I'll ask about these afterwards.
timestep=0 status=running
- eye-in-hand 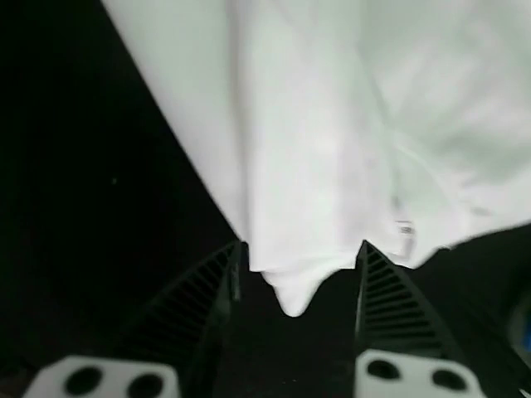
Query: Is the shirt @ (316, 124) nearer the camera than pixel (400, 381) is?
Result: no
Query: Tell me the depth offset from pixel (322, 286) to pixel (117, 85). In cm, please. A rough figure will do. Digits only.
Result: -4
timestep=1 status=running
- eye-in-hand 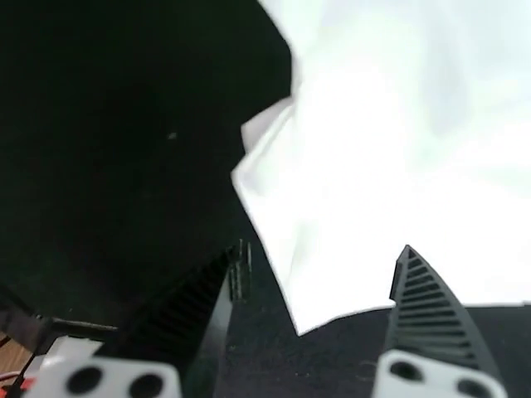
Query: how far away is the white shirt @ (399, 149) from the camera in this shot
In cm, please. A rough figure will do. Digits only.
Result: 14
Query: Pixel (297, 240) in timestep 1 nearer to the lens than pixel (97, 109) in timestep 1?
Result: no
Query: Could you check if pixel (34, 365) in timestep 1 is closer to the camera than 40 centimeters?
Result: yes
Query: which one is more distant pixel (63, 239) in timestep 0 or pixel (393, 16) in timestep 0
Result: pixel (63, 239) in timestep 0
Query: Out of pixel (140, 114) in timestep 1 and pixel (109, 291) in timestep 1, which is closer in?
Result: pixel (140, 114) in timestep 1
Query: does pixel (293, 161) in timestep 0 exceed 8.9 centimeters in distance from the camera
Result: yes
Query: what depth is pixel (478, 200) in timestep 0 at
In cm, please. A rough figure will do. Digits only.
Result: 19
